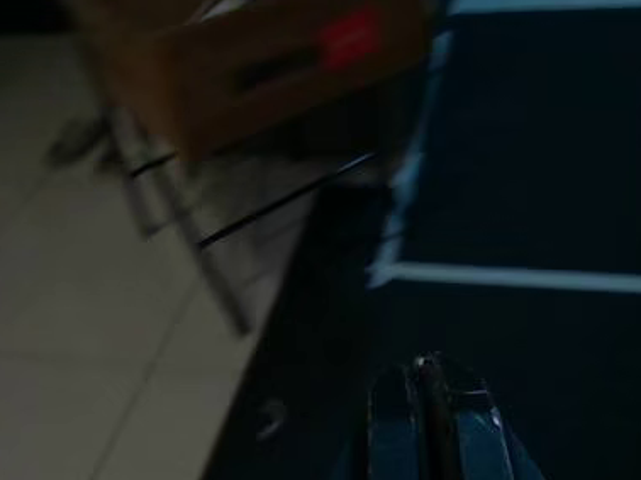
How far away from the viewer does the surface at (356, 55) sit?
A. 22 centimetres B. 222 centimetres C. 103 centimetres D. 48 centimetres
C
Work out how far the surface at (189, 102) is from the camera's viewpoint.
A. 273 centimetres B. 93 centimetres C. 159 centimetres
B
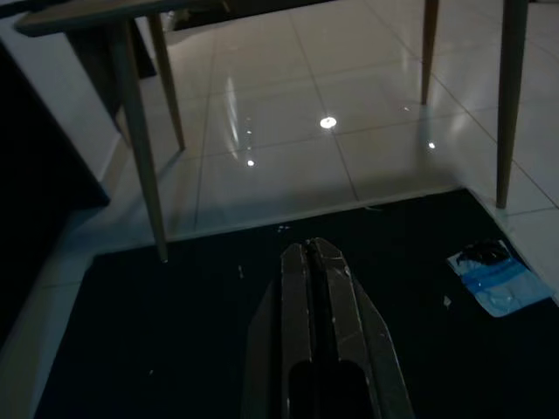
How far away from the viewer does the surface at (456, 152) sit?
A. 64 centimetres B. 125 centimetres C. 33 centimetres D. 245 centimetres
B
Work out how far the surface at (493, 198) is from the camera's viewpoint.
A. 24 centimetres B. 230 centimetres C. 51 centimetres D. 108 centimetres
D
